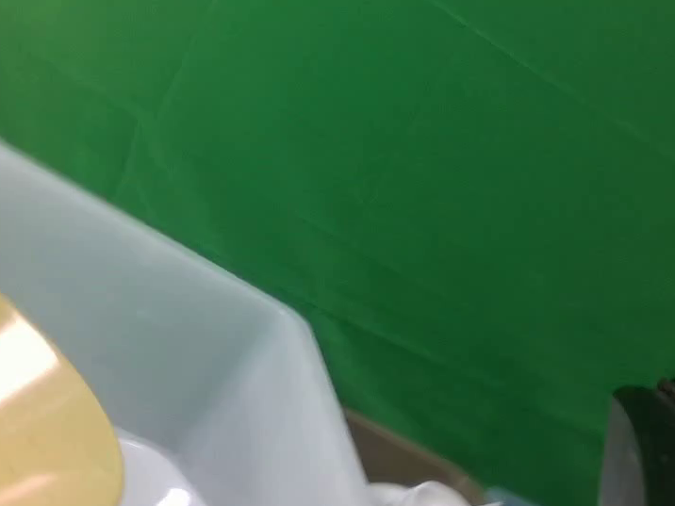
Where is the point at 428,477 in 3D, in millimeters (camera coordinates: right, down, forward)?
(80, 198, 752)

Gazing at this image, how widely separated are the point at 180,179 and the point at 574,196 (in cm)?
32.0

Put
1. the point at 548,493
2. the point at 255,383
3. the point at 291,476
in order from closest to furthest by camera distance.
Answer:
1. the point at 291,476
2. the point at 255,383
3. the point at 548,493

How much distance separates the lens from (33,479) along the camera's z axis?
13.73 inches

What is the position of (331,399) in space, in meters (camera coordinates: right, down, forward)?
(-0.004, 0.097, 0.562)

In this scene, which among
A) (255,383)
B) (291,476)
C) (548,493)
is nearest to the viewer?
(291,476)

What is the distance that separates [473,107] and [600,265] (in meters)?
0.183

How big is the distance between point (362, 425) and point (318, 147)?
0.808 feet

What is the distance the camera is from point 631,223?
71.3 centimetres

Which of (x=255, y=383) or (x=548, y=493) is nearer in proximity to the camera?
(x=255, y=383)

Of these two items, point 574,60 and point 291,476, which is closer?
point 291,476

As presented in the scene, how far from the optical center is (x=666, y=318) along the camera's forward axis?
0.751 metres

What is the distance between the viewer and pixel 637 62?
66.1 centimetres

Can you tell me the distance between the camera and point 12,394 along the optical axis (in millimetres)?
383

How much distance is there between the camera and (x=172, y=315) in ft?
2.147

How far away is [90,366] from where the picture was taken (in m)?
0.655

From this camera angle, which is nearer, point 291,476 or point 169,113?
point 291,476

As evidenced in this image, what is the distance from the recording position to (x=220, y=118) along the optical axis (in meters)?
0.650

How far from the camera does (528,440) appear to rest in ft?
2.572

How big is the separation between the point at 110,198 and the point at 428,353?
29.5cm

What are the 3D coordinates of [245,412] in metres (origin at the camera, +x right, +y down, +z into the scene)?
(-0.066, 0.115, 0.620)

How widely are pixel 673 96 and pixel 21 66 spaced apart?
500 millimetres

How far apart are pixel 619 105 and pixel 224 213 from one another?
1.071ft
